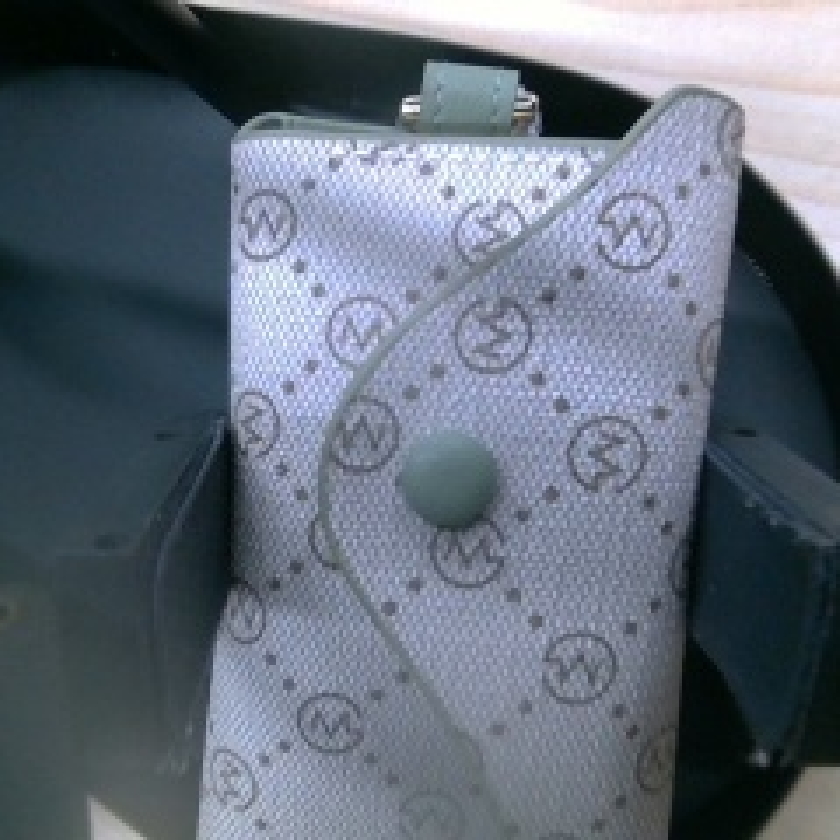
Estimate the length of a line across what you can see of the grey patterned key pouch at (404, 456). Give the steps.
Physical size ≈ 4.7 cm
Opposite edges: (239, 448), (694, 470)
Apparent size = √((694 - 239)² + (470 - 448)²) = 456 px
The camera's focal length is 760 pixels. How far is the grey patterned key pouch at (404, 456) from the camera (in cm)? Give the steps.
Distance = focal length · physical size / apparent size = 760 · 4.7 / 456 = 7.8 cm
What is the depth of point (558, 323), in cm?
7.2
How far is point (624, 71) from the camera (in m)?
0.154
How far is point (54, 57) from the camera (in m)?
0.212
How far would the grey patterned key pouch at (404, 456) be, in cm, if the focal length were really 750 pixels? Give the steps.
Distance = focal length · physical size / apparent size = 750 · 4.7 / 456 = 7.7 cm
